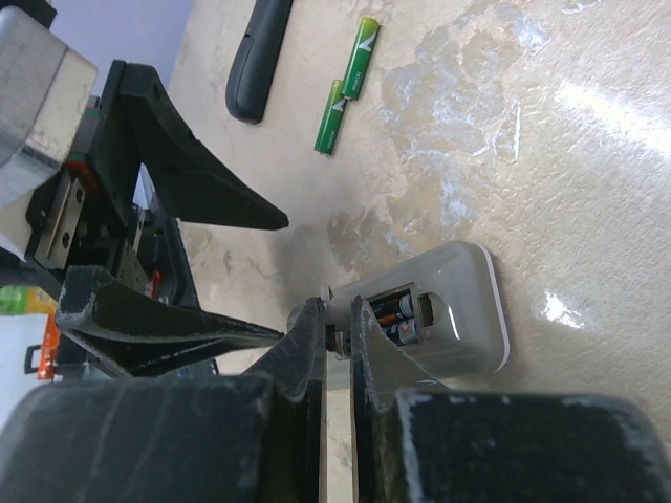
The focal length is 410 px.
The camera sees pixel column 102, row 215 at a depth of 18.4 cm.
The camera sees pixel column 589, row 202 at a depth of 13.3 cm.
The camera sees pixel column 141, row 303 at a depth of 16.4 cm.
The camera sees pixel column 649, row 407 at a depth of 11.4 cm.
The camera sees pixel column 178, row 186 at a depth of 22.6 cm.
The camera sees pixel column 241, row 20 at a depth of 40.5 cm.
